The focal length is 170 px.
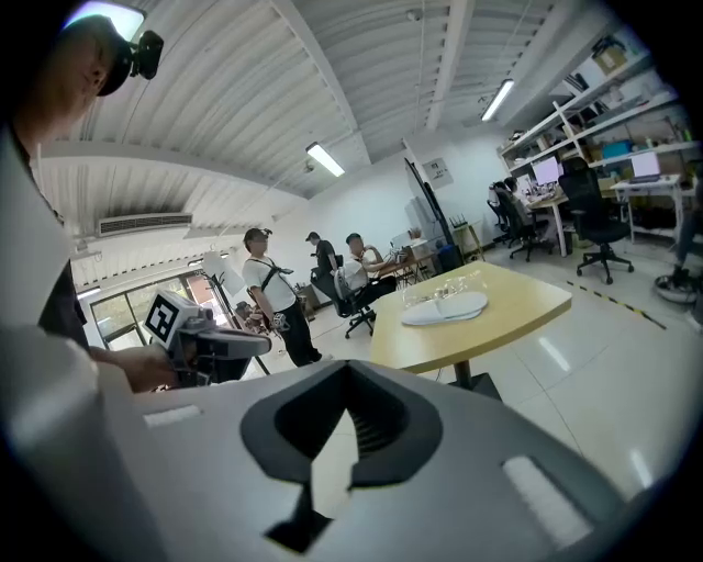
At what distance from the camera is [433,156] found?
111.66 inches

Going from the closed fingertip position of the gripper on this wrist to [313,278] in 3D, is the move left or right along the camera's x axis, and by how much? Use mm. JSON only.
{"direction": "left", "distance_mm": 481}

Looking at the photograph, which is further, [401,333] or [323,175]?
[323,175]

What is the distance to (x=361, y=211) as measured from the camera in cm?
369.5

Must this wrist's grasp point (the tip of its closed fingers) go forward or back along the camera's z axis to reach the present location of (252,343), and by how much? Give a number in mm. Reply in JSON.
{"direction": "forward", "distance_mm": 99}

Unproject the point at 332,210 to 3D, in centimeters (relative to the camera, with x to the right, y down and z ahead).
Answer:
(-44.4, -172.7, 389.4)

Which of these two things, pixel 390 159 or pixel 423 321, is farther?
pixel 390 159

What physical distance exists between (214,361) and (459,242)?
12.955ft

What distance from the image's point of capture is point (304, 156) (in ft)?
8.125

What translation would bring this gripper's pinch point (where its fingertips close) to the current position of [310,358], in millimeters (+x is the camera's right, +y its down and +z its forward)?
(-435, 814, 1602)

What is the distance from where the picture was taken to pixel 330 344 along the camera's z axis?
2.332 metres

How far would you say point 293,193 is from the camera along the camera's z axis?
134.11 inches

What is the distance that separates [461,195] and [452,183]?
1.075ft

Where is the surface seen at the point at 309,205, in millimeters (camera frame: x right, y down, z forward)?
(-1074, -1947, 4059)

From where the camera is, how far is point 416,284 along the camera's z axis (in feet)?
2.948

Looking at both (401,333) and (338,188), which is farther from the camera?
(338,188)

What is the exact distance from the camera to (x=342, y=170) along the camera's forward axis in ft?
9.194

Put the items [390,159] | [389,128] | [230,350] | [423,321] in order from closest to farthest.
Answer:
[230,350] → [423,321] → [389,128] → [390,159]

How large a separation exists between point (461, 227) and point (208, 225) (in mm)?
5405

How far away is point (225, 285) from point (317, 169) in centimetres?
295.2

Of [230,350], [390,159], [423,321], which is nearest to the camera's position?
[230,350]

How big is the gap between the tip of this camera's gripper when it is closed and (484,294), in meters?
0.609

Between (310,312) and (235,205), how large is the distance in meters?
3.050

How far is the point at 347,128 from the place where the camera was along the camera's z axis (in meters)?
2.129

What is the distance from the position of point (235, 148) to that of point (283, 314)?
2.245 m

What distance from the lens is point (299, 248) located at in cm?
432.0

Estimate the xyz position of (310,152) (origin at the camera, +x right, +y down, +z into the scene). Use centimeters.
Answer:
(-53.6, -172.2, 186.9)
